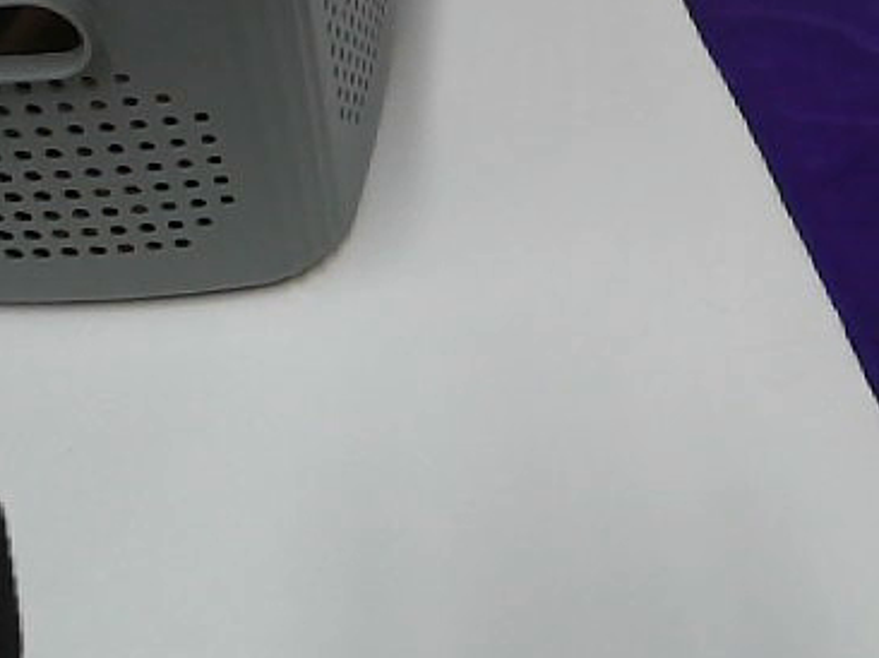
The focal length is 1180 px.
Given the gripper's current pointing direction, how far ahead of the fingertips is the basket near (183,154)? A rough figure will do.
Ignoring sideways offset, the basket is ahead of the fingertips along the gripper's pointing direction by 0.29 m.
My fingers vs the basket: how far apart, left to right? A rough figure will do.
The lateral move that lines the hand up with the basket is 0.10 m to the left.
